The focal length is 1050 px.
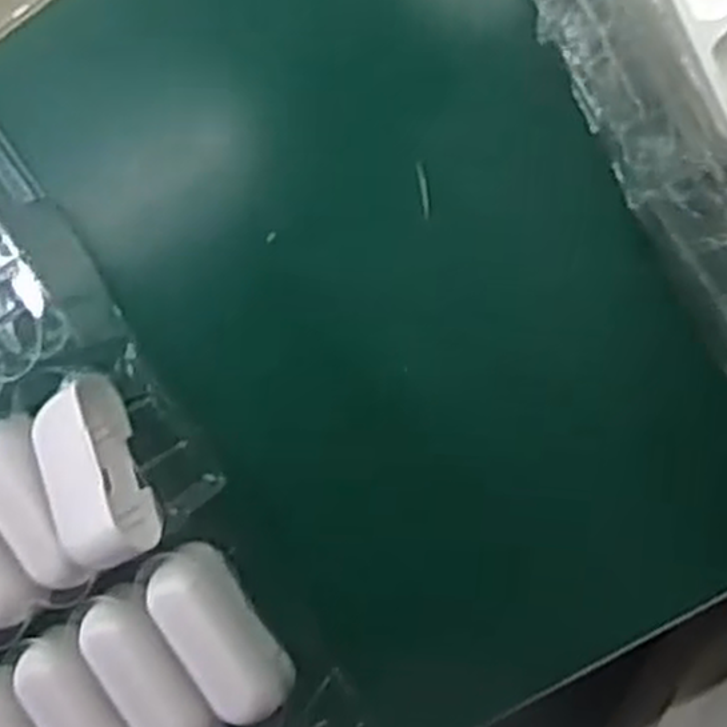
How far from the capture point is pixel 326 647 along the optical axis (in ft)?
1.271

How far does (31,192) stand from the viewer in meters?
0.385

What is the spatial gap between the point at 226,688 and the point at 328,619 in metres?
0.044

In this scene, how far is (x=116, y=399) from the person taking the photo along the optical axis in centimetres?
38.1

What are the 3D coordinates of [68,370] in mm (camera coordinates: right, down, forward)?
(-104, 2, 383)

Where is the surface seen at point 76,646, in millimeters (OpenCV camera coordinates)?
(-99, 99, 380)

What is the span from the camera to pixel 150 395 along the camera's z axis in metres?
0.382

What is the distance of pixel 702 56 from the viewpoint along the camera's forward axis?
0.253 metres

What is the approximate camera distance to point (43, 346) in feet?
1.271

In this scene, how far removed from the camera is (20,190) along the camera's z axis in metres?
0.384

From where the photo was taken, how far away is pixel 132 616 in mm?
372

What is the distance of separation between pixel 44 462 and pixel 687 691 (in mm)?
278

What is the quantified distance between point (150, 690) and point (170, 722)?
0.013 m

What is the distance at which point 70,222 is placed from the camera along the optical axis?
1.271ft

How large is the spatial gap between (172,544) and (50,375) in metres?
0.074

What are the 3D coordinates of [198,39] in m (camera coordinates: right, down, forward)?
(-0.058, -0.114, 0.373)
